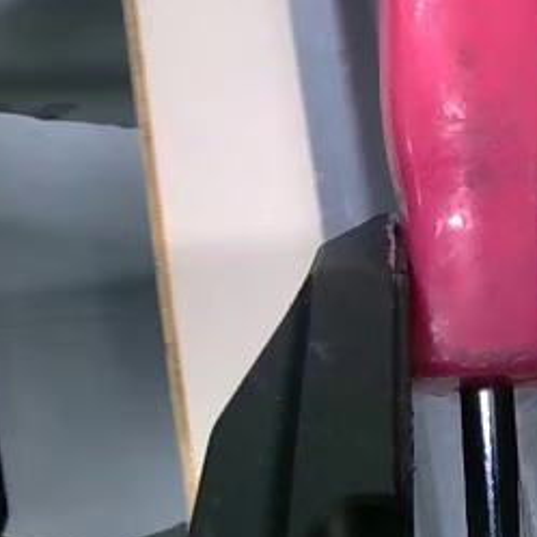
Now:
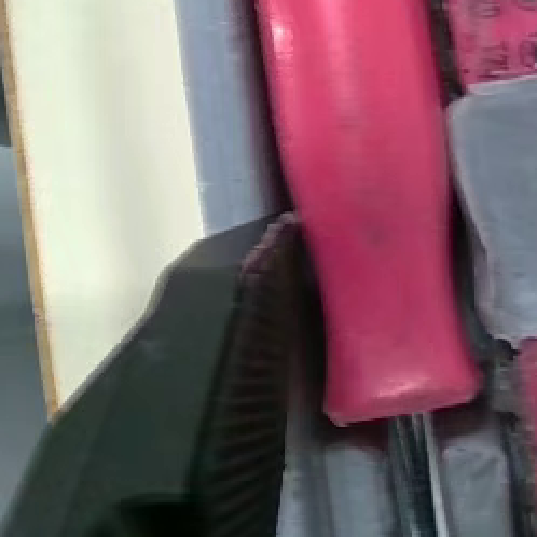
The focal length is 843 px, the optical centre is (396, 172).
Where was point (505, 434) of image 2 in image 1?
out of view
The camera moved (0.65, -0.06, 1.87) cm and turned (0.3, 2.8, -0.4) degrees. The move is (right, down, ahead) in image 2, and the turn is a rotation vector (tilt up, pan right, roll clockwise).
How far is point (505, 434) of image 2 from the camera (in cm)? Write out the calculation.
In image 1: out of view, so can't triangulate
Depth ≈ 10.6 cm
